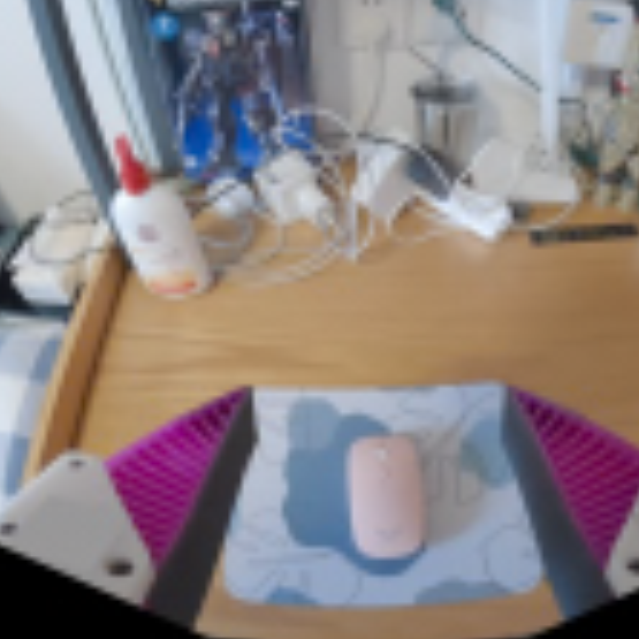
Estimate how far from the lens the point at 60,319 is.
About 72.2 centimetres.

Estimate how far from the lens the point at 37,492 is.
About 9.5 centimetres.

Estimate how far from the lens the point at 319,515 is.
About 42.1 centimetres.

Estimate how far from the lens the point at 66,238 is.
About 69.7 centimetres.

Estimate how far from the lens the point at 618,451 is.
About 10.8 centimetres.

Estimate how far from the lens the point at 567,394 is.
About 45.4 centimetres.

